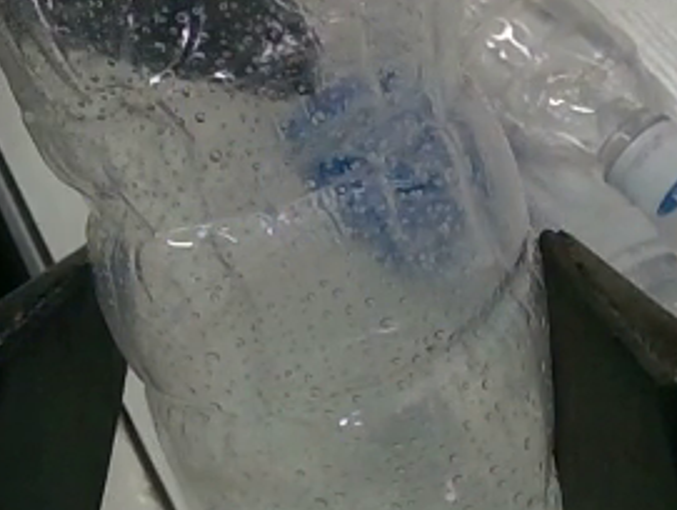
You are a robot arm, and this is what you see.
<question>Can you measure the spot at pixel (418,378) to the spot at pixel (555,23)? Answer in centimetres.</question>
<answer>Approximately 27.8 centimetres</answer>
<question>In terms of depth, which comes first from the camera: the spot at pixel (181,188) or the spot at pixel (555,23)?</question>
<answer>The spot at pixel (181,188)</answer>
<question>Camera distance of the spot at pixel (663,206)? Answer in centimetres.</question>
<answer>Approximately 34.0 centimetres</answer>
